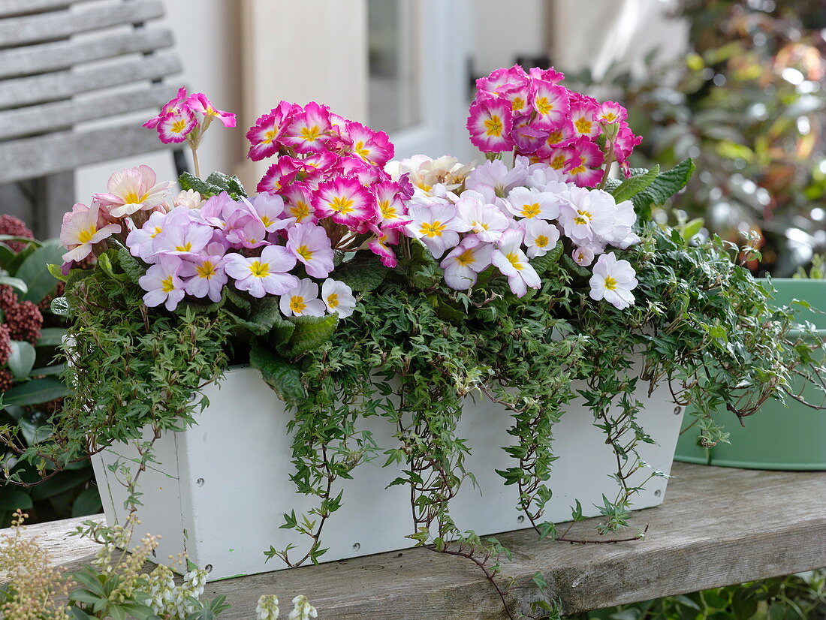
### What's the distance to the white wooden planter box from the camera position?
approximately 109.3 centimeters

### At what distance from the camera does the cream primrose flower at (133, 192) appear?
approximately 109.7 centimeters

### What's the depth of the white primrose flower at (514, 263) in this frame?
approximately 111.1 centimeters

